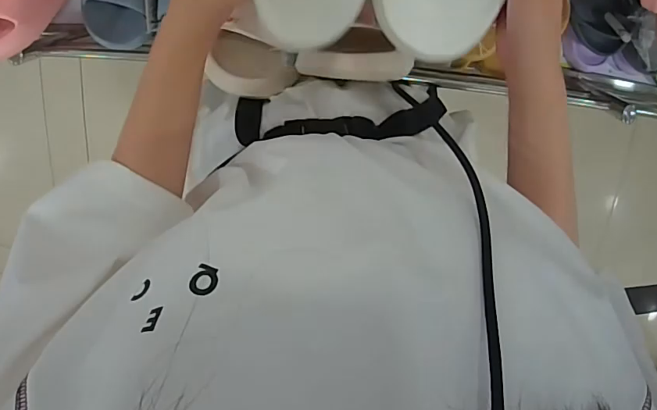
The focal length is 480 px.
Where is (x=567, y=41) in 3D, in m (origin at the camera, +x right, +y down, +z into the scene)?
(0.347, -0.209, 0.588)

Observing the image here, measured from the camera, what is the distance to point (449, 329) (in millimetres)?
203

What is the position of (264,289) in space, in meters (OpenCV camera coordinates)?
(-0.026, 0.037, 0.203)

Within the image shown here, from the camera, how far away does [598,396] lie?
0.187 meters

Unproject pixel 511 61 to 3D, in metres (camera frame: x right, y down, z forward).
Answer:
(0.127, -0.090, 0.297)

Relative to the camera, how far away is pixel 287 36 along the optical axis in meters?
0.304

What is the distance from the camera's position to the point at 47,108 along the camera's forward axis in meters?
1.333

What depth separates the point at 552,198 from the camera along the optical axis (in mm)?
335

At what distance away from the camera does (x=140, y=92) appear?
0.943ft

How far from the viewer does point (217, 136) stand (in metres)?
0.433

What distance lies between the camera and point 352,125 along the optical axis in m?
0.389

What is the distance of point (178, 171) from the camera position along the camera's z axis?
0.332 metres
